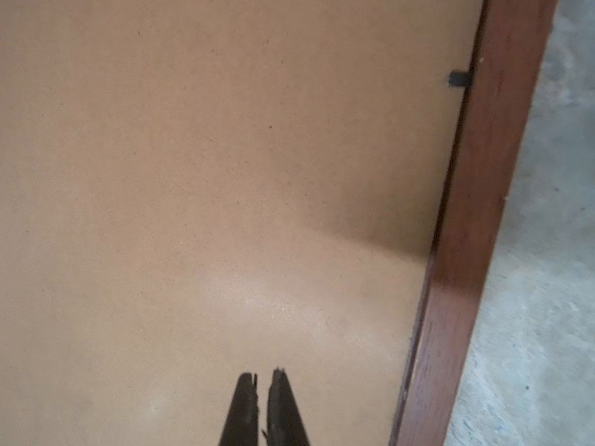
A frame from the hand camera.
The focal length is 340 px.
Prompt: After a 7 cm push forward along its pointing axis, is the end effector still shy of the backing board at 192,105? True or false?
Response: true

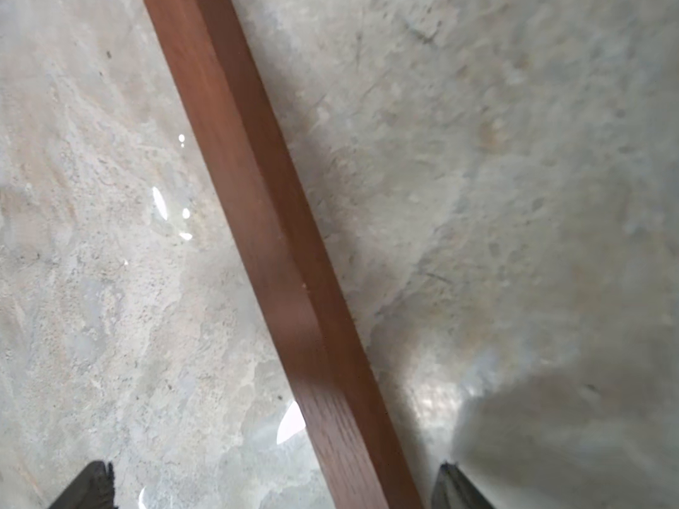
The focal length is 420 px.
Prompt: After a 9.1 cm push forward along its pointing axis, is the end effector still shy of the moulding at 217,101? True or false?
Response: false

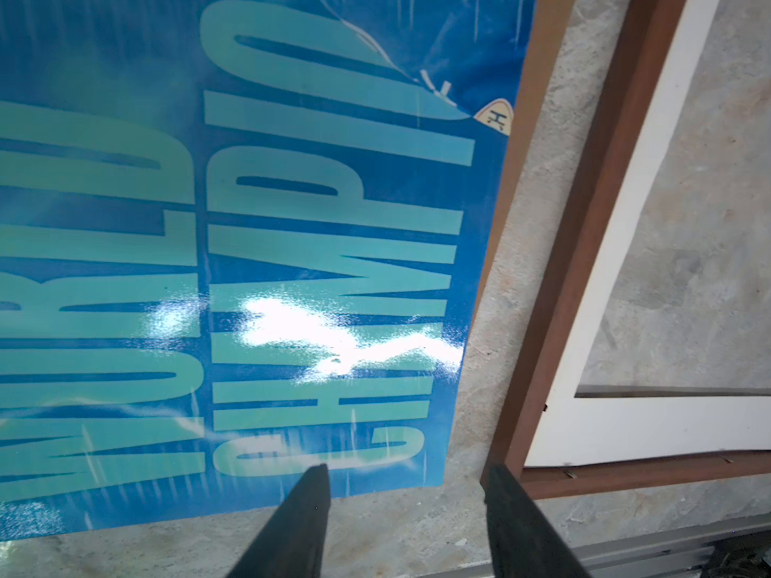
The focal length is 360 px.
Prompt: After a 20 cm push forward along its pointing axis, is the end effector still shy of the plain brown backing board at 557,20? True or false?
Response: false

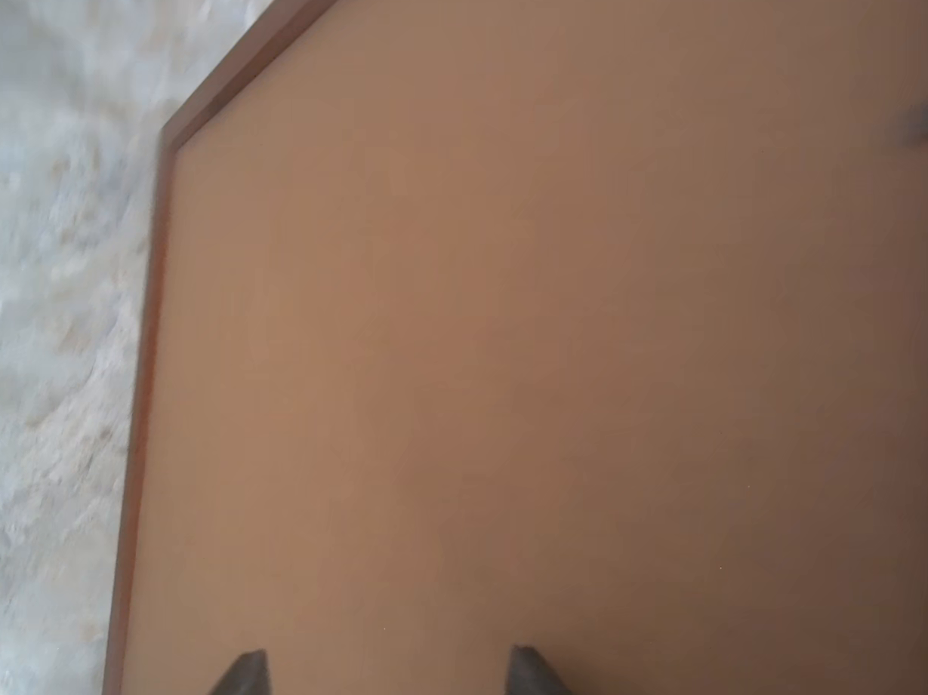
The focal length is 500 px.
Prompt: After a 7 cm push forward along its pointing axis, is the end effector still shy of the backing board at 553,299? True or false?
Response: false

